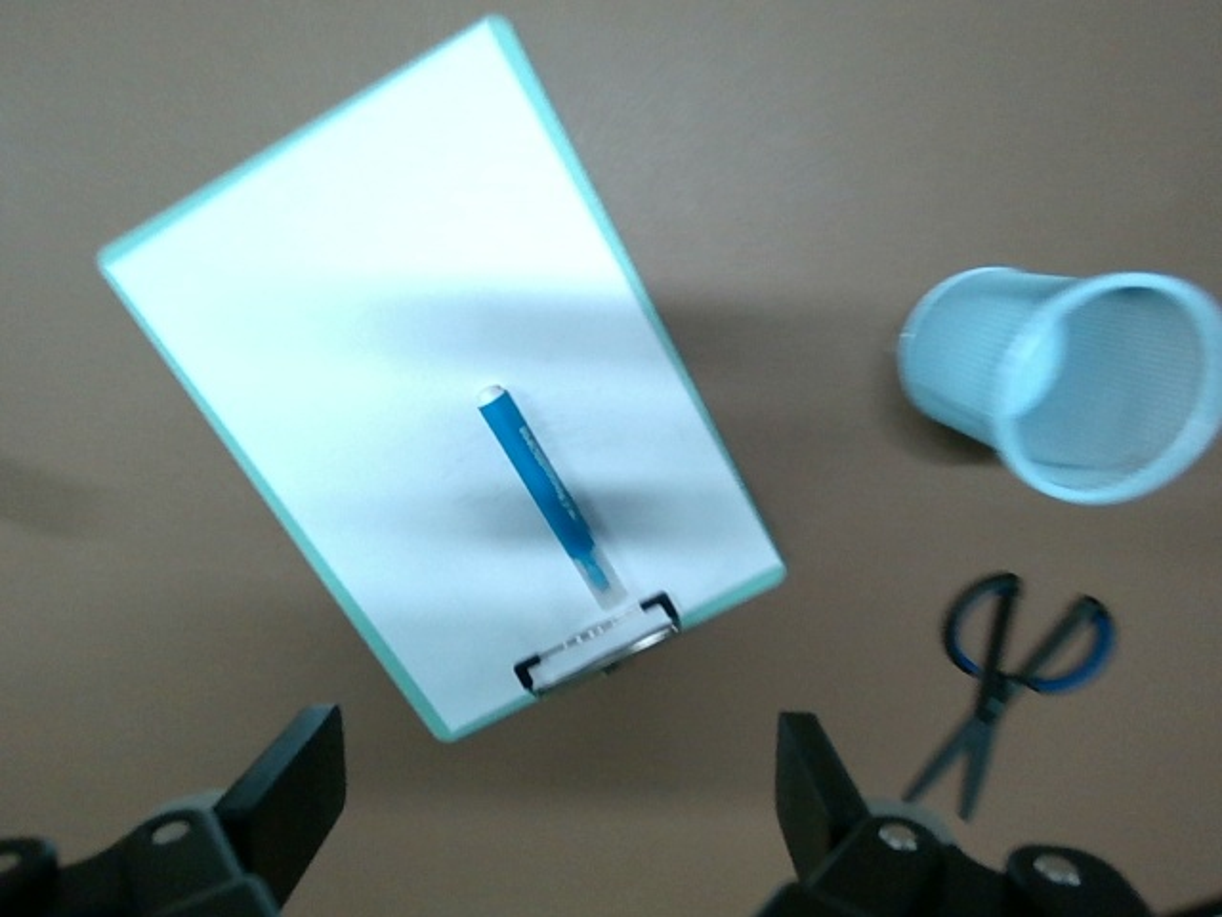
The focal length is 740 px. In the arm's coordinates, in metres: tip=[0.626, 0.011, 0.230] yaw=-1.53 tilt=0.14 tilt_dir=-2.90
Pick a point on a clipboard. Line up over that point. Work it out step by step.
Clipboard: pixel (417, 253)
Going straight down, the gripper lands at: (577, 468)
Error right in the picture ≈ -0.074 m
Error up in the picture ≈ 0.109 m
Picture right, in the arm's axes = (cos(yaw), sin(yaw)) = (cos(-1.53), sin(-1.53)) = (0.041, -0.999)
Picture up, in the arm's axes = (-sin(yaw), cos(yaw)) = (0.999, 0.041)
Move = error right · picture right + error up · picture up = -0.074 · (0.041, -0.999) + 0.109 · (0.999, 0.041) = (0.106, 0.078) m
Target = tip + move = (0.626, 0.011) + (0.106, 0.078) = (0.732, 0.089) m
Distance to move = √(0.106² + 0.078²) = 0.132 m
Lined up already (within 0.02 m)? 0.132 ≥ 0.02, so no
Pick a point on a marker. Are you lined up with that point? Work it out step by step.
Marker: pixel (499, 409)
Going straight down, the gripper lands at: (577, 468)
Error right in the picture ≈ -0.037 m
Error up in the picture ≈ 0.035 m
Picture right, in the arm's axes = (cos(yaw), sin(yaw)) = (cos(-1.53), sin(-1.53)) = (0.041, -0.999)
Picture up, in the arm's axes = (-sin(yaw), cos(yaw)) = (0.999, 0.041)
Move = error right · picture right + error up · picture up = -0.037 · (0.041, -0.999) + 0.035 · (0.999, 0.041) = (0.033, 0.038) m
Target = tip + move = (0.626, 0.011) + (0.033, 0.038) = (0.659, 0.049) m
Distance to move = √(0.033² + 0.038²) = 0.050 m
Lined up (within 0.02 m)? 0.050 ≥ 0.02, so no
